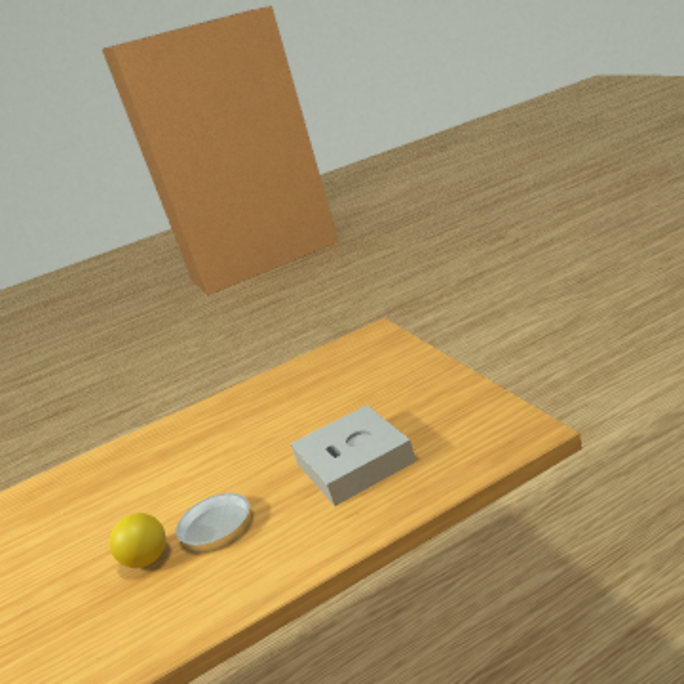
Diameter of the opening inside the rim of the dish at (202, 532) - 9 centimeters
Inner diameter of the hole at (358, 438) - 4 centimeters
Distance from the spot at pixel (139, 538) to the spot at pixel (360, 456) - 29 centimeters
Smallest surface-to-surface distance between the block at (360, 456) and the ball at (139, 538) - 20 centimeters
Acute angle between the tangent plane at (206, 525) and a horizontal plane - 1 degree
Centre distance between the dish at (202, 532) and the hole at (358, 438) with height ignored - 22 centimeters
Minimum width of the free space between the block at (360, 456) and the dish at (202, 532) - 9 centimeters
